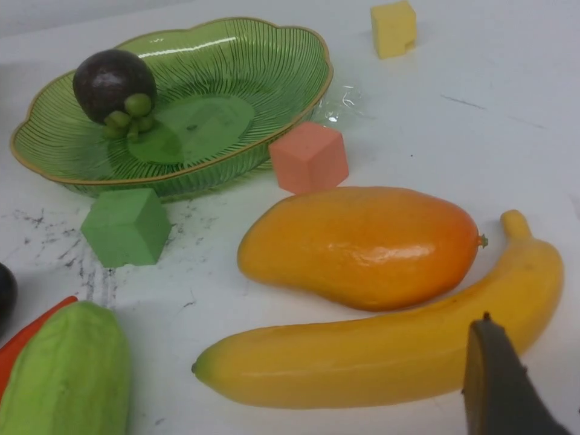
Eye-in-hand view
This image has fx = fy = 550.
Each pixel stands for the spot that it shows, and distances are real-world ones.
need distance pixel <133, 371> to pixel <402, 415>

It comes to 5.5 inches.

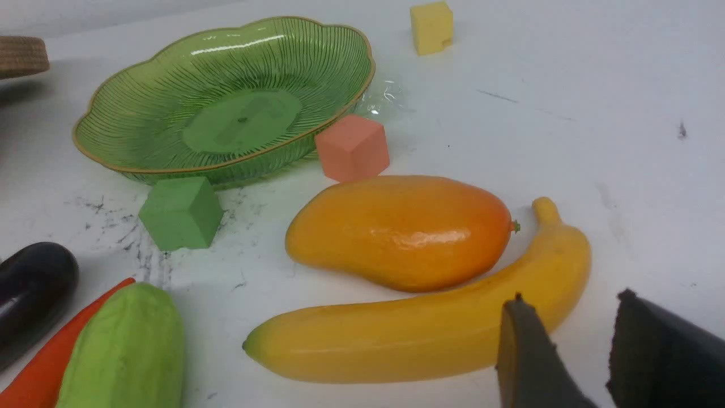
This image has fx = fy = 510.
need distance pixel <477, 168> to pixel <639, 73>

It comes to 6.7 inches.

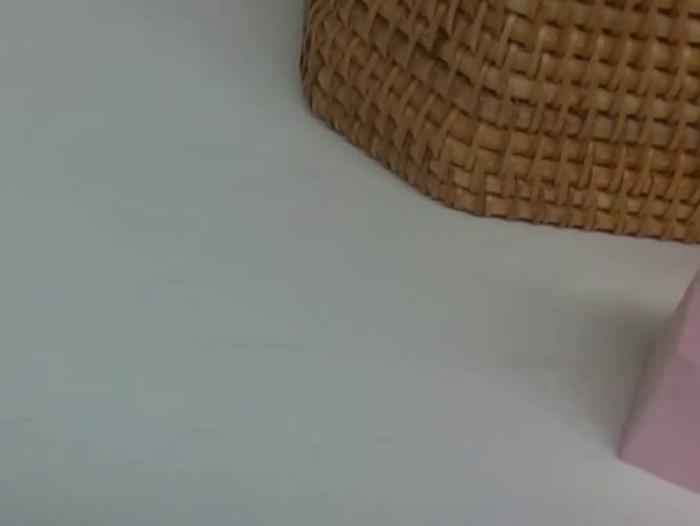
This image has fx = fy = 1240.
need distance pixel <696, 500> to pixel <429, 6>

It comes to 5.0 inches.

